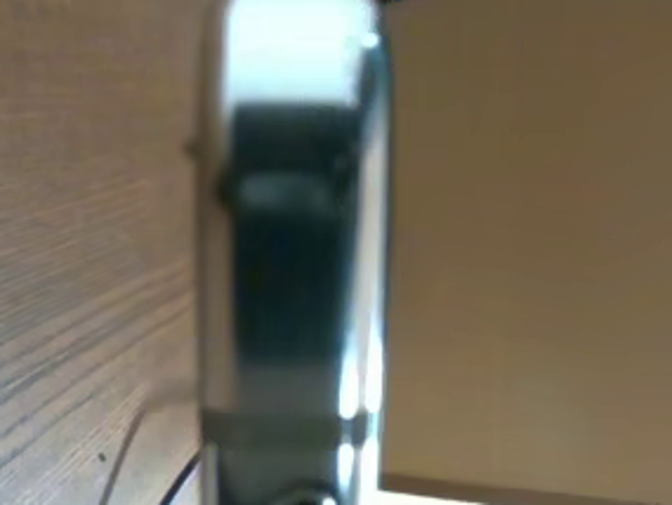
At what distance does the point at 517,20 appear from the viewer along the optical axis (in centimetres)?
77.4

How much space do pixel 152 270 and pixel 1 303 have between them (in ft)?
0.360

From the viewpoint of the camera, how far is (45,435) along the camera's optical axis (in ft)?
0.811

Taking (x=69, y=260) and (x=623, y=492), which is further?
(x=623, y=492)

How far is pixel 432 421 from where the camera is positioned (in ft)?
2.944

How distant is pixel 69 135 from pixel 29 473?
115mm

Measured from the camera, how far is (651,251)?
2.601ft

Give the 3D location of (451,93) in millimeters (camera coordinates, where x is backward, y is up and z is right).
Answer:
(-805, 162, 117)

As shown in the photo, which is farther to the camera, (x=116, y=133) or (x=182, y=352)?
(x=182, y=352)

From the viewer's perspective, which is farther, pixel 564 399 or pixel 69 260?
pixel 564 399

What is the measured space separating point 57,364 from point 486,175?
62.4 cm

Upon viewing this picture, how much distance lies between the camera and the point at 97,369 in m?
0.283

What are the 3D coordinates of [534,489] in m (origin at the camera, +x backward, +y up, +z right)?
(-0.882, -0.276, 0.229)

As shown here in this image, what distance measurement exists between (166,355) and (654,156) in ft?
1.944

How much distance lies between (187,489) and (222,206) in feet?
1.128

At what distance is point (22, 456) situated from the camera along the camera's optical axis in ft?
0.766

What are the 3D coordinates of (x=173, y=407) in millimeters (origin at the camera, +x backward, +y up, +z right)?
(-355, -73, -77)

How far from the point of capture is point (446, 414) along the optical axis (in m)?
0.891

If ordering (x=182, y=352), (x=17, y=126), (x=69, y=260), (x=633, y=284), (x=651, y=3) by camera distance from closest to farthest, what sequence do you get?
1. (x=17, y=126)
2. (x=69, y=260)
3. (x=182, y=352)
4. (x=651, y=3)
5. (x=633, y=284)

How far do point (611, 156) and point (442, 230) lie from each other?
0.183 m

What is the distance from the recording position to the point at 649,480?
33.59 inches

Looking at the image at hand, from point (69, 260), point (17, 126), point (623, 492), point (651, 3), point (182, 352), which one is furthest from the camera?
point (623, 492)

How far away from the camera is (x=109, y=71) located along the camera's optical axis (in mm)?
294
